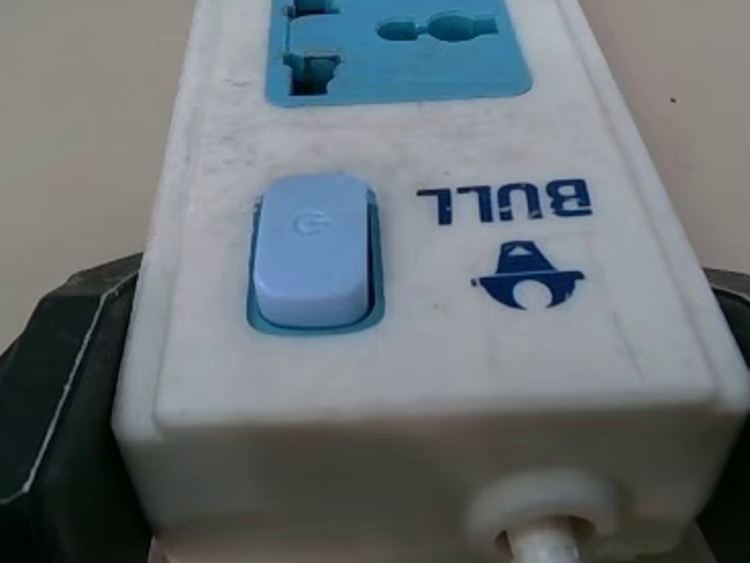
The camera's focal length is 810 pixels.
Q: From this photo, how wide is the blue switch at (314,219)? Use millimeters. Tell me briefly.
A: A gripper closing on the blue switch at (314,219) needs an opening of about 10mm.
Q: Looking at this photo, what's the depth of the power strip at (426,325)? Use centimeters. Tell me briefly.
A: Seen from the camera, the power strip at (426,325) lies at a depth of 7.1cm.
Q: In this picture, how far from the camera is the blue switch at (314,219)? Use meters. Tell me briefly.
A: The range from the camera to the blue switch at (314,219) is 0.075m.
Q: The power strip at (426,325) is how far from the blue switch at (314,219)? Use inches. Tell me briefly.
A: The blue switch at (314,219) and the power strip at (426,325) sit about 0.6in from each other.
